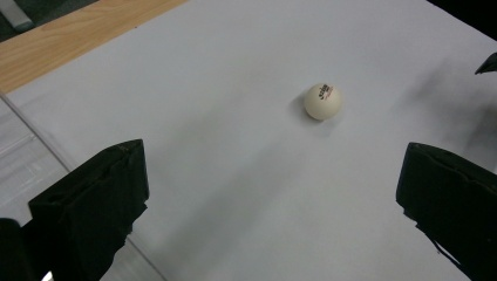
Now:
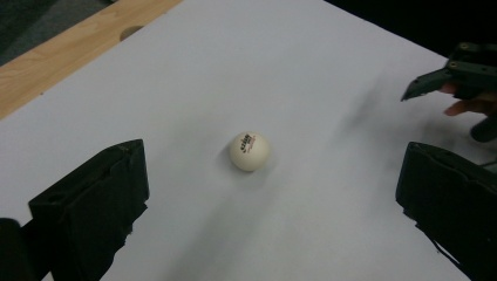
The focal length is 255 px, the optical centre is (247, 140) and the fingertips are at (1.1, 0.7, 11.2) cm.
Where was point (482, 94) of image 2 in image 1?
out of view
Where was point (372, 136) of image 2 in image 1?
[432, 110]
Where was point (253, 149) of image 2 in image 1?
[330, 97]
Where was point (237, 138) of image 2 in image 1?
[315, 87]
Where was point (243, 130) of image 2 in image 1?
[320, 82]
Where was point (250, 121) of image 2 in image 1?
[327, 76]
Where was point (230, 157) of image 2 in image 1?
[303, 104]
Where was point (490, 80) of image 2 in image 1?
out of view
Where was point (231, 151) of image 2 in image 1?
[306, 99]
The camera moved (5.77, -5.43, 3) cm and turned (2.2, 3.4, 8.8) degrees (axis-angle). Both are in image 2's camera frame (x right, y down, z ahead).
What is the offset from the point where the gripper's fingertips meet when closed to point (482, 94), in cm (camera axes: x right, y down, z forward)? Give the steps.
Match in image 1: out of view, so can't triangulate
Depth ~ 24.5 cm
Right of the camera ~ 22.9 cm
Down from the camera ~ -4.5 cm
From the fingertips = (right, down, depth) - fingertips = (22.9, -4.5, 24.5) - (1.1, 0.7, 11.2) = (21.8, -5.2, 13.3) cm
Between the fingers? no
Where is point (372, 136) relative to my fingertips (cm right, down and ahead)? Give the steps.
Match in image 1: (432, 110)
Lens distortion: small
Corrected for the turn = (432, 110) rotated by (-2.2, -3.4, -8.8) degrees = (403, 95)
Disparity in y = 95 - 136 = -41 px
Pixels from centre = 95 - 140 = -45 px
Depth = (focal length * move down - pixels from centre * move ahead) / disparity = (255 * (-5.43) - (-45) * 3) / (-41) = (-1384.65 - (-135)) / (-41) = -1249.65 / (-41) = 30.5 cm
Right of the camera = (x - centre x) * depth / focal length = (372 - 247) * 30.5 / 255 = 15.0 cm
Down from the camera = (y - centre y) * depth / focal length = (136 - 140) * 30.5 / 255 = -0.5 cm
From the fingertips = (right, down, depth) - fingertips = (15.0, -0.5, 30.5) - (1.1, 0.7, 11.2) = (13.9, -1.2, 19.3) cm
Between the fingers? no
